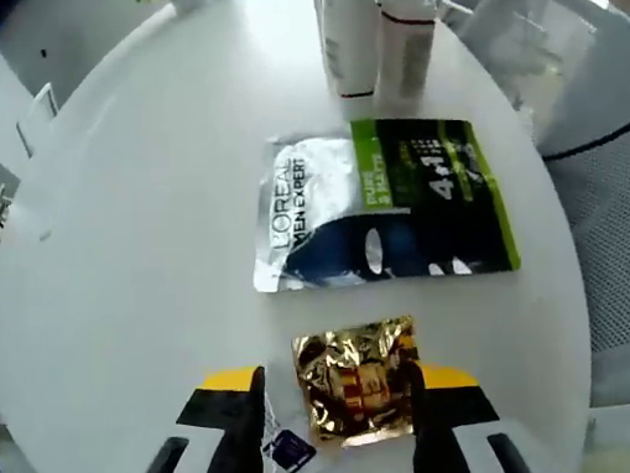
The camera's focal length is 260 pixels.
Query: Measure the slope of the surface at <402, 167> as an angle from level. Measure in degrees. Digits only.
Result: 0
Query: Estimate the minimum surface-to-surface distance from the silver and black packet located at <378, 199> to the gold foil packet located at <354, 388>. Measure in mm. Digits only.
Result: 19
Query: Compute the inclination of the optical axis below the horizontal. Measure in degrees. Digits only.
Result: 66
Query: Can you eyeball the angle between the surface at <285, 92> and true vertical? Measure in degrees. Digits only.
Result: 90
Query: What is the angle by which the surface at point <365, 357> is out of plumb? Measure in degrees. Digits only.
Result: 85
